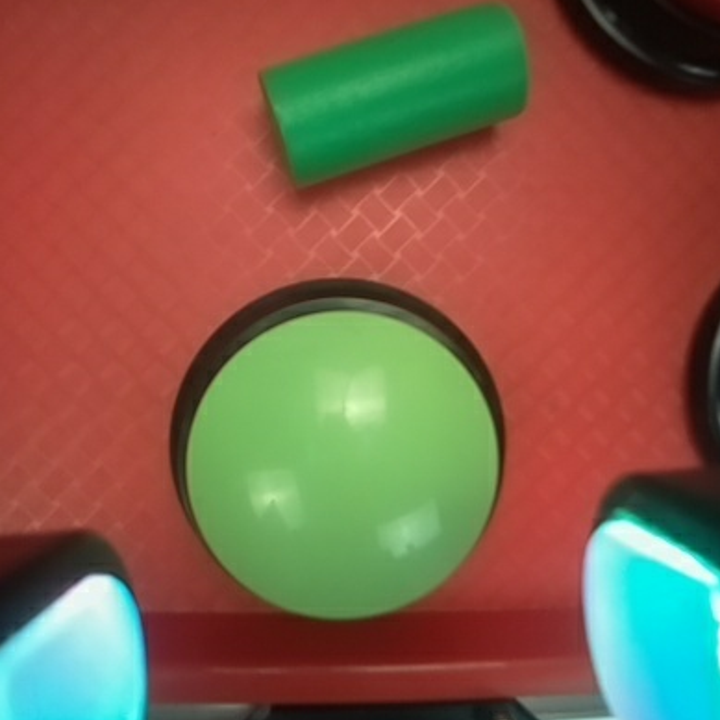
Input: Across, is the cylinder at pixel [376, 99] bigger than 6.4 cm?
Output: No.
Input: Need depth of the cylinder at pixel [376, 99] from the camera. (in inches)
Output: 5.6 in.
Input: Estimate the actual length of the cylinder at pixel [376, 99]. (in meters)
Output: 0.062 m.
